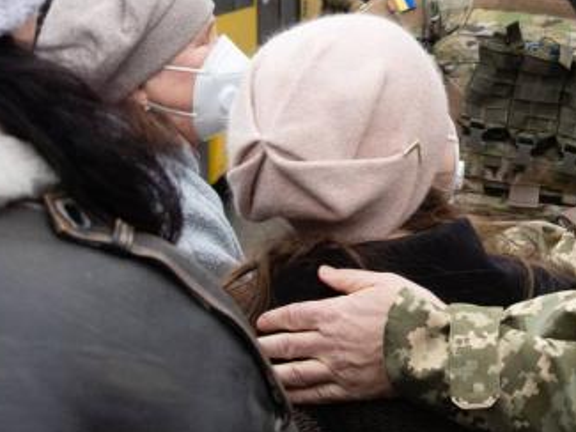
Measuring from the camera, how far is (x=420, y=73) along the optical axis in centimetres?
176

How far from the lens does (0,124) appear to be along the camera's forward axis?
1135 mm

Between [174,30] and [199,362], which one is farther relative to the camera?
[174,30]

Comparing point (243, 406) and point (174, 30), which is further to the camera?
point (174, 30)

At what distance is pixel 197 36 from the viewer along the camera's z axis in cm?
281

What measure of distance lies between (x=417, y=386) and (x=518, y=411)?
131 millimetres

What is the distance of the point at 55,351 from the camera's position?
3.53ft

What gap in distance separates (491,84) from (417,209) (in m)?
1.93

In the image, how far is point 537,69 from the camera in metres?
3.57

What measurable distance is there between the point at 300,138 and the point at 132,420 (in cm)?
67

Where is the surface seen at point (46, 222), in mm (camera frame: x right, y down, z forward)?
(-204, 5, 1141)

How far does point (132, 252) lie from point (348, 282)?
1.96 feet

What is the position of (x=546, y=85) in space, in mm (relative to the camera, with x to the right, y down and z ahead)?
(711, -357, 3561)

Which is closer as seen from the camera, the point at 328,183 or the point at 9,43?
the point at 9,43

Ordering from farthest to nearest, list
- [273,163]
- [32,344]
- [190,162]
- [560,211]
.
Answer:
[560,211] → [190,162] → [273,163] → [32,344]

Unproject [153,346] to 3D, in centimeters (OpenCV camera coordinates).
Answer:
(-11, 11, 111)

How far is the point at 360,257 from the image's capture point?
1742 mm

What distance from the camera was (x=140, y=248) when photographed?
1152 millimetres

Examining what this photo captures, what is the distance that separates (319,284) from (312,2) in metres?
11.2

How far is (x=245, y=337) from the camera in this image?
1.18 m

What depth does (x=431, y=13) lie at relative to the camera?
4.14 m

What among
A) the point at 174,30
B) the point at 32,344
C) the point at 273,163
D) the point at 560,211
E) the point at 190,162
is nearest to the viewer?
the point at 32,344

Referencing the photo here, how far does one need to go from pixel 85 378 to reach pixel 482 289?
0.83m
